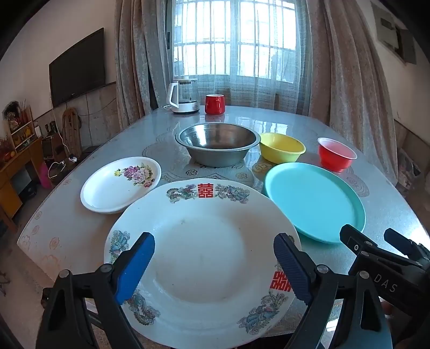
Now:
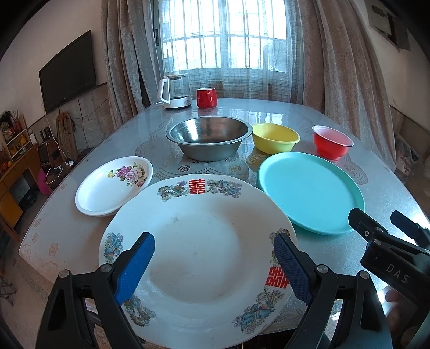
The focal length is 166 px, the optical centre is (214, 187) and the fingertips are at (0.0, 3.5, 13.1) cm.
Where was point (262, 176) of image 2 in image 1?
[268, 185]
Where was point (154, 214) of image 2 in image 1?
[161, 215]
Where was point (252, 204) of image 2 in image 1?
[259, 211]
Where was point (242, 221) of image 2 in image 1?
[248, 227]
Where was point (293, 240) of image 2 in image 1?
[297, 245]
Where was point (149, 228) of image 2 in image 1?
[156, 228]
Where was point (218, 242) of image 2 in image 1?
[224, 246]
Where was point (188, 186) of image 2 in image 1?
[197, 190]
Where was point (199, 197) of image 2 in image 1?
[207, 201]
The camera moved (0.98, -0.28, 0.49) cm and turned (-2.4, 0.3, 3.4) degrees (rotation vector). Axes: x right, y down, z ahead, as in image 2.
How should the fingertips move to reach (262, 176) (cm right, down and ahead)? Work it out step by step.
Same point in image 1: (268, 185)
Lens distortion: small
With the camera's turn undone = (268, 185) rotated by (2.4, -0.3, -3.4) degrees = (267, 175)
Parallax in x = 267 - 262 = 5 px, too small to triangulate
Estimated depth: about 25.5 cm
Right of the camera: about 7.6 cm
Down from the camera: about -1.7 cm
From the fingertips = (right, down, depth) - fingertips = (7.6, -1.7, 25.5) - (0.0, 3.5, 13.1) = (7.6, -5.2, 12.4) cm
Between the fingers? no
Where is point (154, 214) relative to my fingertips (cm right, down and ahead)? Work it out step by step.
Same point in image 1: (161, 215)
Lens distortion: small
With the camera's turn undone = (161, 215) rotated by (2.4, -0.3, -3.4) degrees = (162, 211)
Parallax in x = 162 - 154 = 8 px, too small to triangulate
Estimated depth: about 19.1 cm
Right of the camera: about -7.3 cm
Down from the camera: about 3.2 cm
From the fingertips = (right, down, depth) - fingertips = (-7.3, 3.2, 19.1) - (0.0, 3.5, 13.1) = (-7.3, -0.3, 6.0) cm
Between the fingers? no
